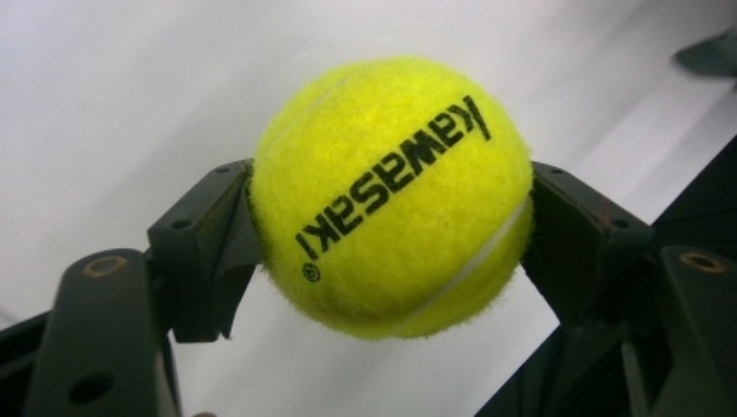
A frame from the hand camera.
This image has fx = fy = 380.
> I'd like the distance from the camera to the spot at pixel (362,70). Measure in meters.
Close to 0.083 m.
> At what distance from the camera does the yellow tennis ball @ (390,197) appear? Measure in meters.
About 0.072 m.
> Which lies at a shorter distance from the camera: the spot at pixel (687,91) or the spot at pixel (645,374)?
That would be the spot at pixel (645,374).
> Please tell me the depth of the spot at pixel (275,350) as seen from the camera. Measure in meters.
Maybe 0.193 m.
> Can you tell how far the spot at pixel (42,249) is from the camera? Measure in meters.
About 0.166 m.
